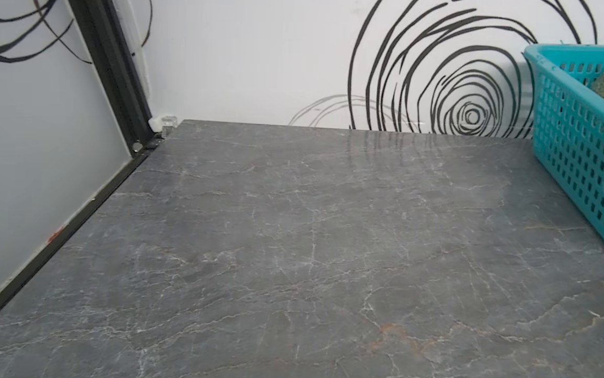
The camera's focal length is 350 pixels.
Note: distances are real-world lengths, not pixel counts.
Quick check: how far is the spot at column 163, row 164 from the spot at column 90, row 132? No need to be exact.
3 inches
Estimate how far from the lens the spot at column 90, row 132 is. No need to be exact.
The camera is 17 inches from the spot at column 90, row 132.
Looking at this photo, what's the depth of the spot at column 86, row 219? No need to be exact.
I'd estimate 14 inches.
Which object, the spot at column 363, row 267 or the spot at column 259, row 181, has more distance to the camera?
The spot at column 259, row 181, it's more distant.
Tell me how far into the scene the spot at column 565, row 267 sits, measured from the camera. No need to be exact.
10 inches.
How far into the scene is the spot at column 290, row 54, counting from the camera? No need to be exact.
Approximately 17 inches.
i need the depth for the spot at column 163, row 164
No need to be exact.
Estimated at 16 inches.
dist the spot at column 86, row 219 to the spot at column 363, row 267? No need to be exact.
~10 inches
